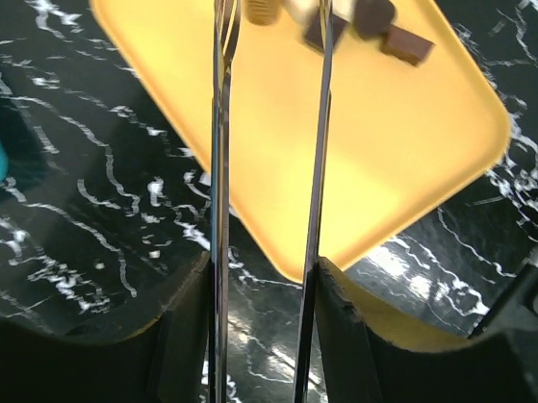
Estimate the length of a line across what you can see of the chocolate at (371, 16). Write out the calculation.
Real size: about 2.9 cm
Endpoints: (354, 8), (389, 25)
Size in the image = sqrt((389 - 354)^2 + (25 - 8)^2) = 39 px
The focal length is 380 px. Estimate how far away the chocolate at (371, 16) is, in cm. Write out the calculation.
Distance from the camera = focal length * real size / size in the image = 380 * 2.9 / 39 = 28.3 cm
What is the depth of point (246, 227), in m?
0.301
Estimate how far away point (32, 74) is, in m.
0.310
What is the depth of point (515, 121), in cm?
30.7
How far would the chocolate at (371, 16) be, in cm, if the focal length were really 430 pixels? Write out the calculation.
Distance from the camera = focal length * real size / size in the image = 430 * 2.9 / 39 = 32.0 cm
